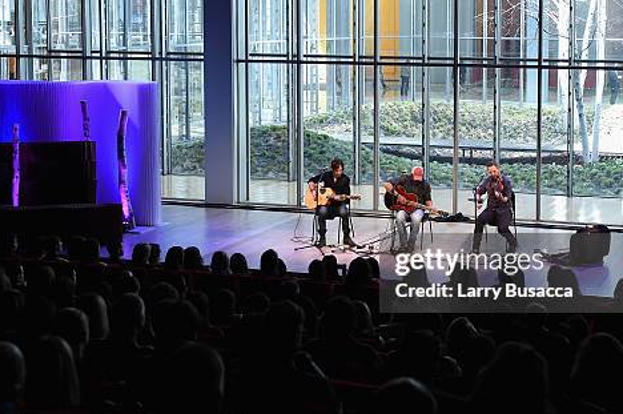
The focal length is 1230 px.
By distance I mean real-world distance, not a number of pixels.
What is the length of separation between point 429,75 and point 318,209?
3.65 meters

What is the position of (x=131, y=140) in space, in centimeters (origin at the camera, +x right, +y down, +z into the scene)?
(-263, -97, 1799)

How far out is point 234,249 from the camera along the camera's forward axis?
1643 cm

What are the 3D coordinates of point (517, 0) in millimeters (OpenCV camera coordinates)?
(3097, -3107, 18550)

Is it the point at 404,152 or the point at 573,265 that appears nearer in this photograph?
the point at 573,265

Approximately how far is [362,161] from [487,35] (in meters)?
2.86

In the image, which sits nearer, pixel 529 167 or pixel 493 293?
pixel 493 293

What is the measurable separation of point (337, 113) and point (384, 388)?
52.0 ft

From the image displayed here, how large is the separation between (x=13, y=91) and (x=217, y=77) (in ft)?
12.0

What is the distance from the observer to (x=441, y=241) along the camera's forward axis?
679 inches

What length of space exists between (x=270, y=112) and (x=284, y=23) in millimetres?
1461

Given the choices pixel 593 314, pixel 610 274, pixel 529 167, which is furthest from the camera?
pixel 529 167

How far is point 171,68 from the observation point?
2073cm

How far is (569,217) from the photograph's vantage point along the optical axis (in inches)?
726

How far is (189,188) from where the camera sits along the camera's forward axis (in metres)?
21.0

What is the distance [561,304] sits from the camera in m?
9.95

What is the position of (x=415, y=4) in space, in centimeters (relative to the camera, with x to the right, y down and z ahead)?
(162, -314, 1912)

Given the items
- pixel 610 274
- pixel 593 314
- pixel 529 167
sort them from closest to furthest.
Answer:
pixel 593 314, pixel 610 274, pixel 529 167

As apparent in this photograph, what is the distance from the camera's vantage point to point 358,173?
19.8m

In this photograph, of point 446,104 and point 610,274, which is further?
point 446,104

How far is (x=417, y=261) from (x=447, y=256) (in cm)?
233

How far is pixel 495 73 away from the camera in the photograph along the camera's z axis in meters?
18.6

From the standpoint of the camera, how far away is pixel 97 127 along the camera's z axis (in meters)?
17.7
